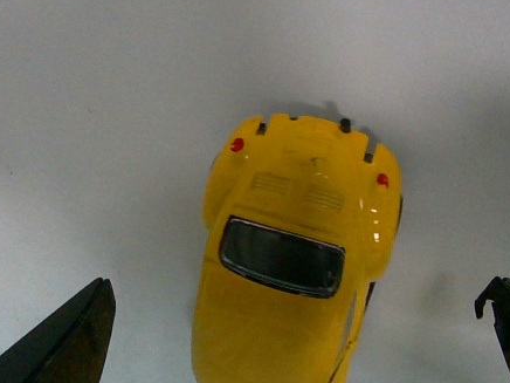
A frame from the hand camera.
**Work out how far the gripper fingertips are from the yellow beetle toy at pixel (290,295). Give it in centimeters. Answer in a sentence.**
The Euclidean distance from the gripper fingertips to the yellow beetle toy at pixel (290,295) is 0.7 centimeters.

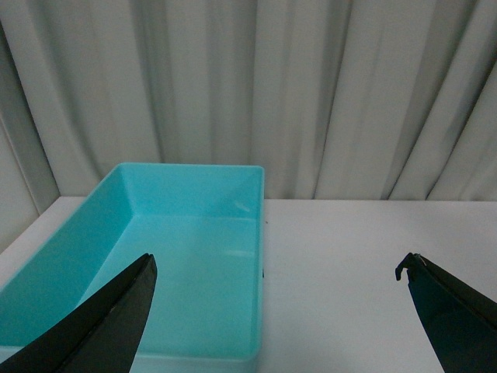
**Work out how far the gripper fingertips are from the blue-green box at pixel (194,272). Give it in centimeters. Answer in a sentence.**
The Euclidean distance from the gripper fingertips to the blue-green box at pixel (194,272) is 35.8 centimeters.

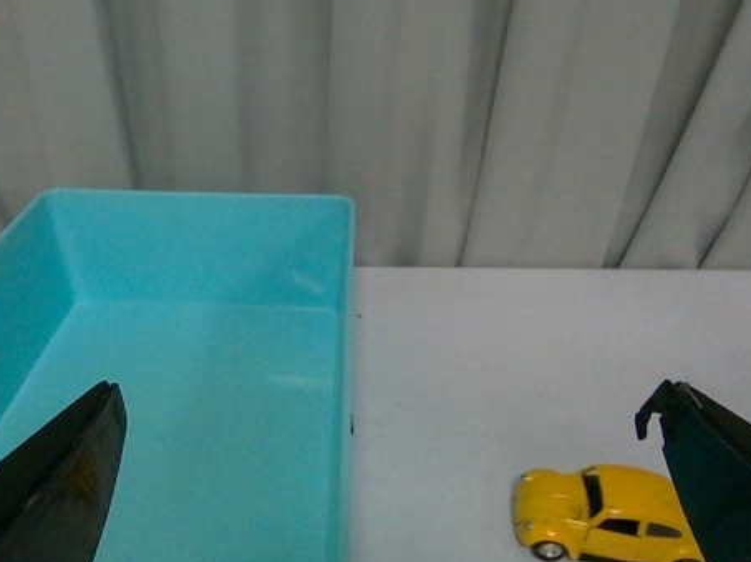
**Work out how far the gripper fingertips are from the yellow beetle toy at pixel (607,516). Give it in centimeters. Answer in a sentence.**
The Euclidean distance from the gripper fingertips to the yellow beetle toy at pixel (607,516) is 29.3 centimeters.

